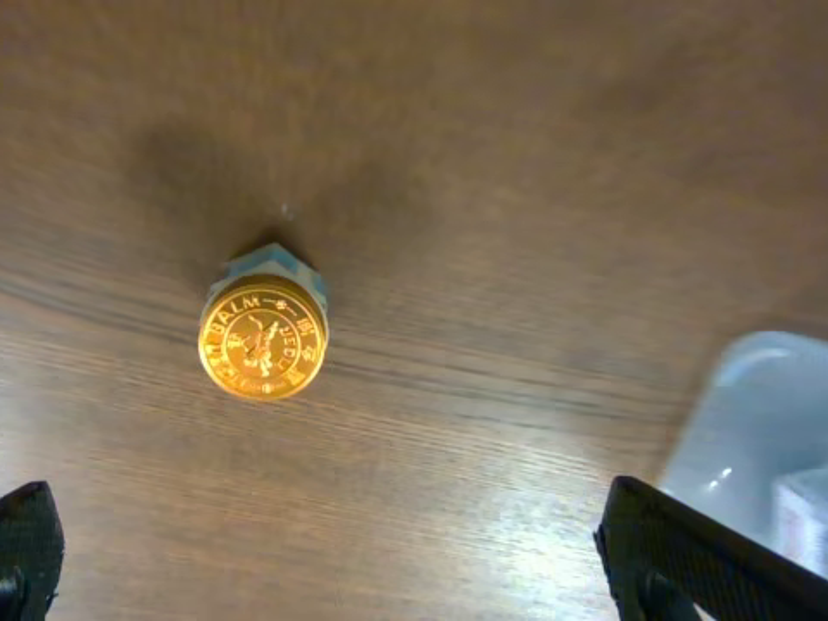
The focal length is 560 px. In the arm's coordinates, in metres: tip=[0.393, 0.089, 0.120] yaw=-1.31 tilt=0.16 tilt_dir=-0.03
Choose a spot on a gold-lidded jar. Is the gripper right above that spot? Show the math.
Gold-lidded jar: pixel (263, 318)
Where the gripper would land: (321, 340)
Offset right in the image ~ -0.018 m
Offset up in the image ~ 0.008 m
Image right, in the arm's axes = (cos(yaw), sin(yaw)) = (cos(-1.31), sin(-1.31)) = (0.258, -0.966)
Image up, in the arm's axes = (-sin(yaw), cos(yaw)) = (0.966, 0.258)
Move = offset right * image right + offset up * image up = -0.018 * (0.258, -0.966) + 0.008 * (0.966, 0.258) = (0.003, 0.019) m
New position = tip + move = (0.393, 0.089) + (0.003, 0.019) = (0.396, 0.108) m
Distance to move = sqrt(0.003**2 + 0.019**2) = 0.019 m
Lined up (within 0.02 m)? 0.019 < 0.02, so yes
